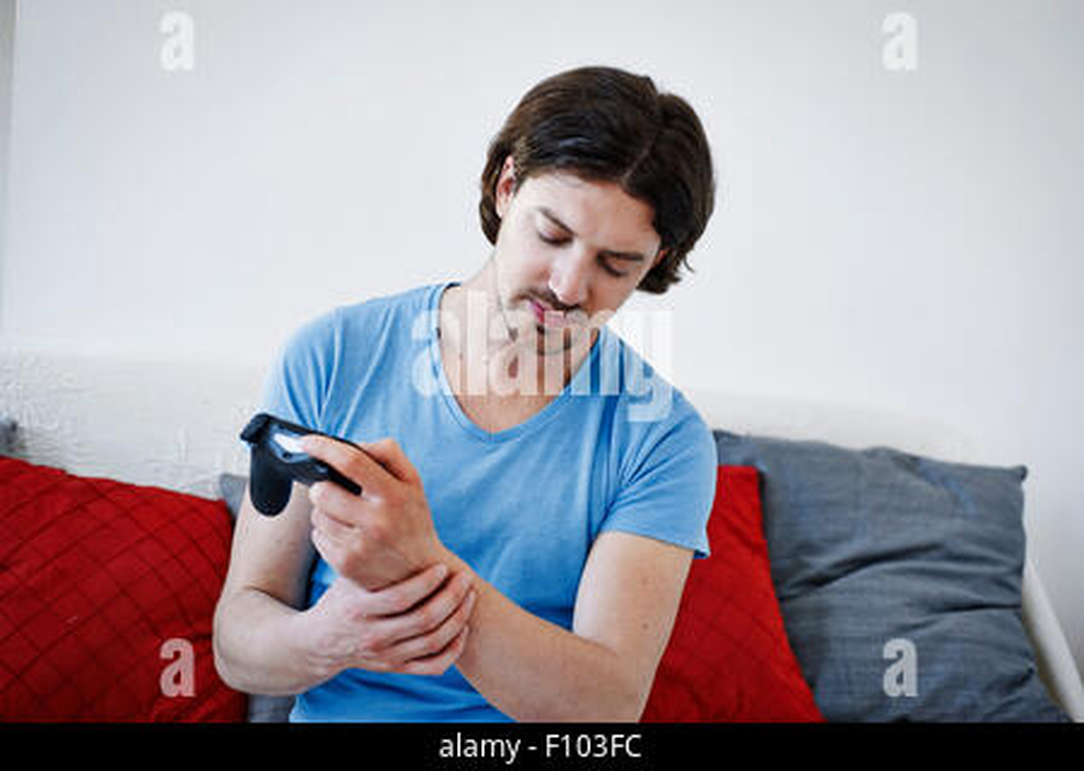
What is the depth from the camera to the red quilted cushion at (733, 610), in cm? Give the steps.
Edges: (733, 466), (733, 722)
True size across the line of sight ≈ 37.9 cm
Size in the image = 722 − 466 = 256 px
Focal length ≈ 820 px
Distance = focal length × true size / size in the image = 820 × 37.9 / 256 = 121.4 cm
